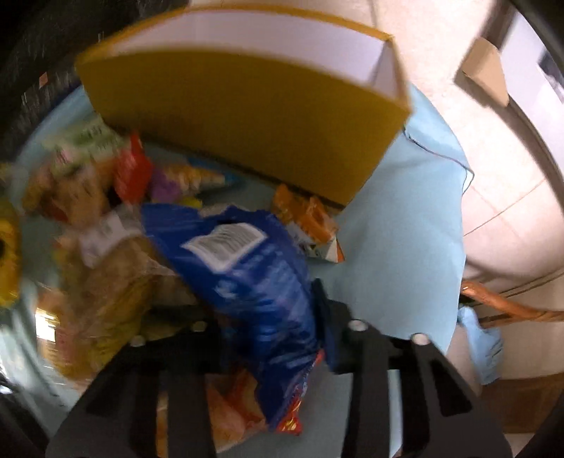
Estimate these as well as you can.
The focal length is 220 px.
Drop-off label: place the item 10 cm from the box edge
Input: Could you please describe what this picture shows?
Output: A black gripper is at a blue packet with a barcode, among other colourful wrapped packets on a light blue surface near a yellow box with a white interior.
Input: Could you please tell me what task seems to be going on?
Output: Picking up a wrapped packet
Input: Which of the two, the white label at (227, 245) or the spot at pixel (258, 186), is further from the camera? Use a full sentence.
Output: Of the white label at (227, 245) and the spot at pixel (258, 186), the camera is farther from the spot at pixel (258, 186).
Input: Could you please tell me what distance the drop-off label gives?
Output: The drop-off label gives 10 cm.
